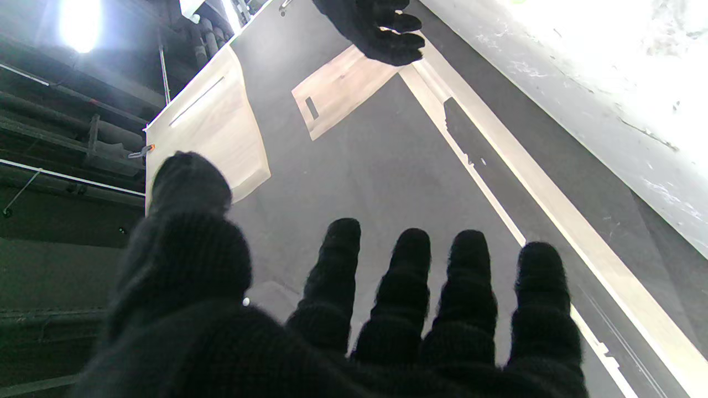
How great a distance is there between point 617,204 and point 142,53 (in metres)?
3.419

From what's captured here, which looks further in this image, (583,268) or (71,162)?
(71,162)

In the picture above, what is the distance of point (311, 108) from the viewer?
784mm

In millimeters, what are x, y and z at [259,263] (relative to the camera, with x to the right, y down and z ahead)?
(-234, 165, 723)

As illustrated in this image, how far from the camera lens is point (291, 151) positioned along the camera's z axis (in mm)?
777

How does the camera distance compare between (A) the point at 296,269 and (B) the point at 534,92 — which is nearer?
(B) the point at 534,92

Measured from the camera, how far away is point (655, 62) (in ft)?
0.744

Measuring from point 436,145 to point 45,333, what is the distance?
7.096ft

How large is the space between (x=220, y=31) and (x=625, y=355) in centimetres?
361.3

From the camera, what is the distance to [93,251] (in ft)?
6.167

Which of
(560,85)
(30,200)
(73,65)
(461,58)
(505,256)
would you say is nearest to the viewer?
(560,85)

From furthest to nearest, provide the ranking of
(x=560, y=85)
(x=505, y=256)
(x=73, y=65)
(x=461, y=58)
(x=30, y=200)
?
(x=73, y=65) > (x=30, y=200) > (x=461, y=58) > (x=505, y=256) > (x=560, y=85)

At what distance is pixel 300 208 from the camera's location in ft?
2.334

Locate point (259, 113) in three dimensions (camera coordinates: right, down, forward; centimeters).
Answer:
(-28.3, -24.0, 88.0)

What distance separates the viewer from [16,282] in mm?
1550

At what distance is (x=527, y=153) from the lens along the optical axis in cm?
49.8

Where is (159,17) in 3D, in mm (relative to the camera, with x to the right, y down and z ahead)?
(-1859, -1661, 2801)

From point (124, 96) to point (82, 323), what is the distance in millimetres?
1808

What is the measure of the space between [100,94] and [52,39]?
0.435 metres

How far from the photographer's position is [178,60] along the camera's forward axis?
9.390 feet

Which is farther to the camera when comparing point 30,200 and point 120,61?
point 120,61

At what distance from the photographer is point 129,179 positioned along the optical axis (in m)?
2.375

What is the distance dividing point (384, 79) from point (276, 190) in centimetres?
37.7
